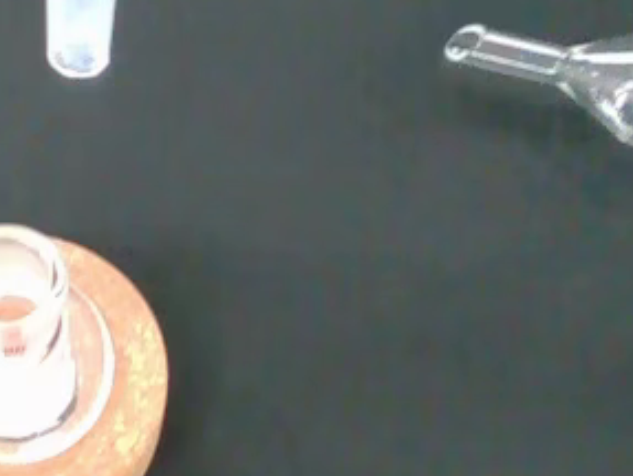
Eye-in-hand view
Find the depth of pixel column 605, row 166.
430 millimetres
Quick one: depth of pixel column 177, row 287?
387 millimetres
So how far away from us is pixel column 559, row 272 in this picture?
411 millimetres
How far does the camera sit from pixel column 578, row 351?
401 millimetres
What's the distance to pixel column 243, row 457 from the camera position?
368 millimetres
Estimate the real-world distance between pixel column 243, row 457 and pixel column 559, row 272.
113 millimetres
